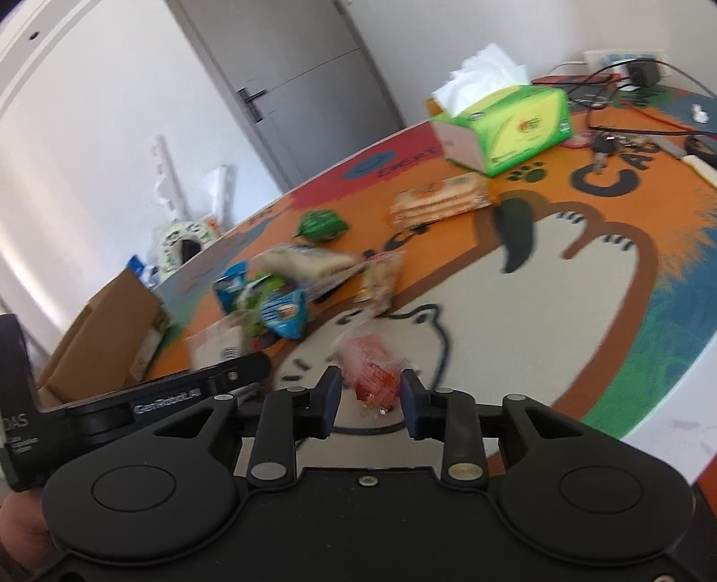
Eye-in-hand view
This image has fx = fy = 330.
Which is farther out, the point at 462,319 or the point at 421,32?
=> the point at 421,32
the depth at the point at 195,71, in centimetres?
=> ~140.8 cm
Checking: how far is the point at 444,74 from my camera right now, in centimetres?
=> ~110.2 cm
